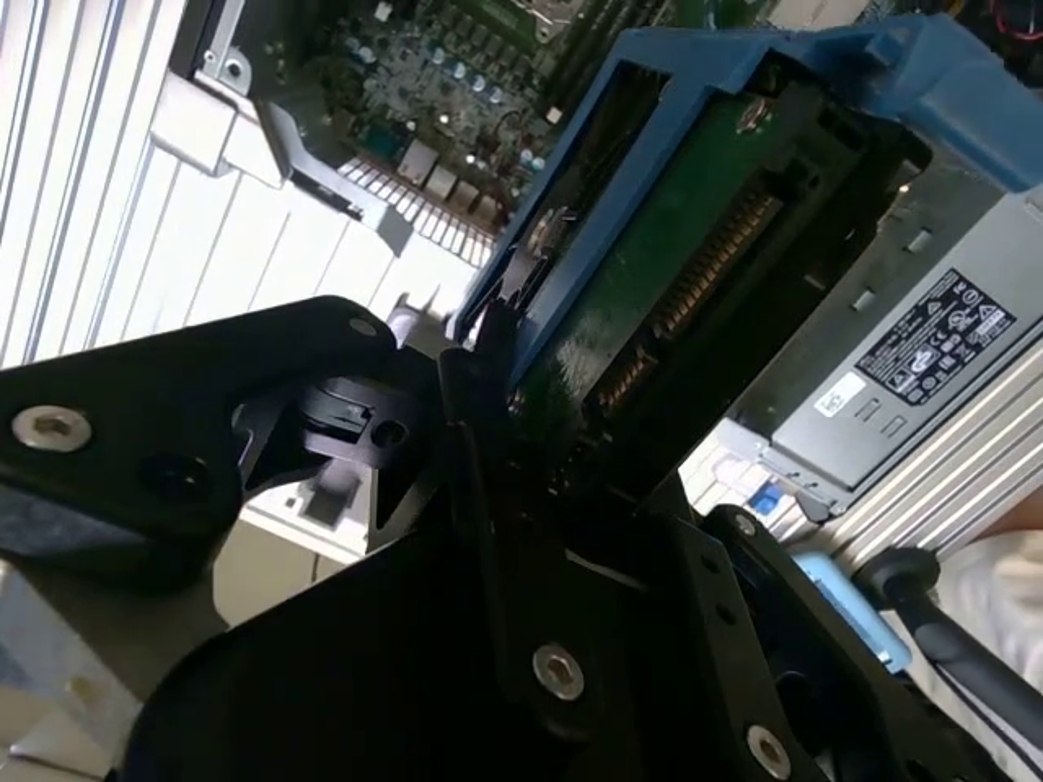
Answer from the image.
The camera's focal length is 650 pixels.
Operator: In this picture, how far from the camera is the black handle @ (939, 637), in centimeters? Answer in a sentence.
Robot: The black handle @ (939, 637) is at a depth of 58.2 centimetres.
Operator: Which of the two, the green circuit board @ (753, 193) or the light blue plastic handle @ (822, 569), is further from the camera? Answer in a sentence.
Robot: Between the green circuit board @ (753, 193) and the light blue plastic handle @ (822, 569), the one lying at greater depth is the light blue plastic handle.
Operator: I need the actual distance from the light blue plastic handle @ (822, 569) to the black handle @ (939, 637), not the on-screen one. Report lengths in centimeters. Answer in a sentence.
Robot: The 3D distance between the light blue plastic handle @ (822, 569) and the black handle @ (939, 637) comes to 12.4 centimetres.
